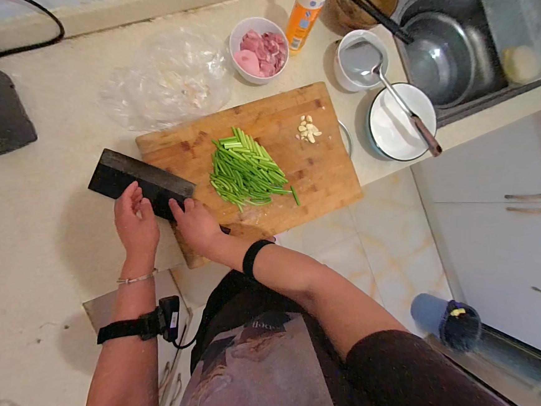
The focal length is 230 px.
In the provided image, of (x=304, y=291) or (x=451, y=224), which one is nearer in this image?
(x=304, y=291)

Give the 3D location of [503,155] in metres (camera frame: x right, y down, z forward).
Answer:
(1.053, -0.215, 1.030)

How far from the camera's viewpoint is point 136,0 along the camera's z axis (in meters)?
0.484

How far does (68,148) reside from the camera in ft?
1.574

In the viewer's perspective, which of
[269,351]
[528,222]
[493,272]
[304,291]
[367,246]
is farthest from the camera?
[367,246]

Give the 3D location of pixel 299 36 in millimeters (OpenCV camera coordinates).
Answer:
(63, -366, 504)

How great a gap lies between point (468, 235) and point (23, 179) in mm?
1902

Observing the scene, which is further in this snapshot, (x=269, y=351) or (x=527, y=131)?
(x=527, y=131)

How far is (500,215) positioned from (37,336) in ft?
5.833

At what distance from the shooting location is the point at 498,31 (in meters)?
0.713

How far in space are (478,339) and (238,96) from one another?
67.82 inches

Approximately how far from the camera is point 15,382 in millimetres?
469

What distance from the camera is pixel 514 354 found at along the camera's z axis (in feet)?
3.876

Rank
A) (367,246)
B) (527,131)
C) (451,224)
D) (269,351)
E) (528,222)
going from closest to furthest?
(269,351), (527,131), (528,222), (451,224), (367,246)

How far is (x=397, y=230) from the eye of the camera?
156.4 cm

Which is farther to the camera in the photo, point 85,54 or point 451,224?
point 451,224

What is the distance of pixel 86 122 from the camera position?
491 millimetres

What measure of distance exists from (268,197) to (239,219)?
0.085 m

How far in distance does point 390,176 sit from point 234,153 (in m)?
1.390

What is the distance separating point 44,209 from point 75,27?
0.379 metres

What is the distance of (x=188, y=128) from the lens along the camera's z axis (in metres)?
0.512

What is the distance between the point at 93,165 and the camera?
1.599 feet

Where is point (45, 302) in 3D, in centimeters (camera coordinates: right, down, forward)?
(-47.4, 21.0, 48.0)
